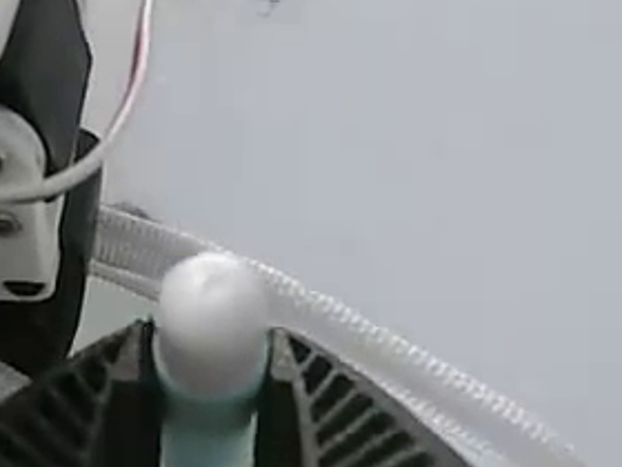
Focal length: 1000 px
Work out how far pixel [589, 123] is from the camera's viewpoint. 44.8 cm
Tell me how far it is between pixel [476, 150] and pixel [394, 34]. 7.6 cm
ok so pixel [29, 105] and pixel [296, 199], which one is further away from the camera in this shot pixel [296, 199]
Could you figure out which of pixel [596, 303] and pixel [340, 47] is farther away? pixel [340, 47]
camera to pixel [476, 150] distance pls 48.7 cm
